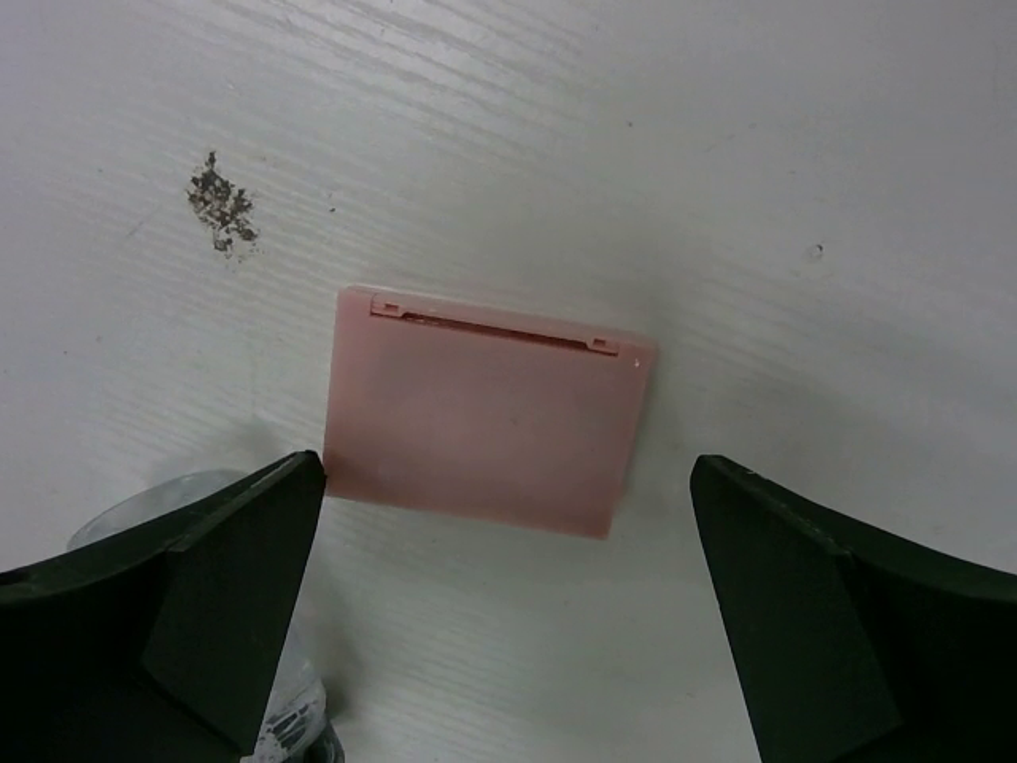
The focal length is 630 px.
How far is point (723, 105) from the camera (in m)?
0.139
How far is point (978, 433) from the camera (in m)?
0.159
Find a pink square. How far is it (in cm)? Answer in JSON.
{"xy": [487, 429], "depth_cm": 15.8}
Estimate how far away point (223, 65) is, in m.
0.138
